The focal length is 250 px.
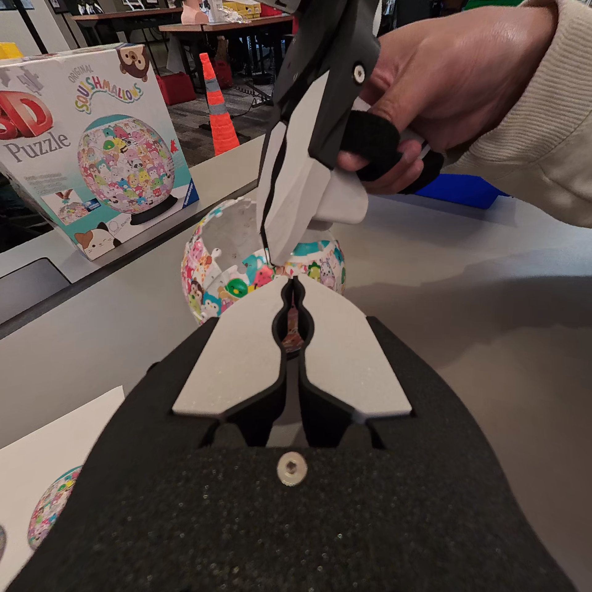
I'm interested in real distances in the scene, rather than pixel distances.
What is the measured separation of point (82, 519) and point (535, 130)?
0.832ft

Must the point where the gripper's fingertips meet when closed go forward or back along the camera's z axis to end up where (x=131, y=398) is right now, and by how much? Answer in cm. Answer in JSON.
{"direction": "back", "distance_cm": 7.7}

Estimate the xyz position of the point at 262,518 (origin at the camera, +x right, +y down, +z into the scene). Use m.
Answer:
(-0.006, 0.038, 0.043)

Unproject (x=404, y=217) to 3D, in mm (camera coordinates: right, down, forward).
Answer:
(162, -118, 371)

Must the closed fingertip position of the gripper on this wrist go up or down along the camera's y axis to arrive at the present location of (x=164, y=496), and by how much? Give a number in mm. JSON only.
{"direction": "down", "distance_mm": 46}

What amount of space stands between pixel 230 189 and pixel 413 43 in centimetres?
37.6

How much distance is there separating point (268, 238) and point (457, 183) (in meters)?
0.364

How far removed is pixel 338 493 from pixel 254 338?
0.165 ft

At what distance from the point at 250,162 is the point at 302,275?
1.613ft

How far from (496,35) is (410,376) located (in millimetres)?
177

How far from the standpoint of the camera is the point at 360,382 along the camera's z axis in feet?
0.232

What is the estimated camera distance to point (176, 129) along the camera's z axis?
2740mm

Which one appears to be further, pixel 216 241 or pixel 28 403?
pixel 28 403

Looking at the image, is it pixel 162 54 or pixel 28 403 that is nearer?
pixel 28 403

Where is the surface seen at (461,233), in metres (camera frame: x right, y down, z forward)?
(0.225, -0.085, 0.339)

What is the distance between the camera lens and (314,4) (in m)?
0.135

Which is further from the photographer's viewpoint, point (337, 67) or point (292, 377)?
point (292, 377)

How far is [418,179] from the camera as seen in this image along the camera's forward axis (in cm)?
17.9

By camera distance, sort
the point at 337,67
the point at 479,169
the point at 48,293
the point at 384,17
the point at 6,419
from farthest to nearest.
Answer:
the point at 384,17
the point at 48,293
the point at 6,419
the point at 479,169
the point at 337,67

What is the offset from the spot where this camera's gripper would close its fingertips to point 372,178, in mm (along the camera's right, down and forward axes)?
(46, -60, 3)

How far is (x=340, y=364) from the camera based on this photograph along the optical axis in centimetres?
7.6

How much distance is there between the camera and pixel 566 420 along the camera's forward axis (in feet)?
0.623

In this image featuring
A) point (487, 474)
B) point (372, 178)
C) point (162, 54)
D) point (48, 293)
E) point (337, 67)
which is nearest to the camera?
point (487, 474)

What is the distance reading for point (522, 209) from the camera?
1.209 feet

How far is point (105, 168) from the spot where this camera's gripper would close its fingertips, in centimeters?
32.2

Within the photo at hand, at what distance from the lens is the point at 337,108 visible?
0.108 meters

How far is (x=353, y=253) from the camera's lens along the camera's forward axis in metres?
0.324
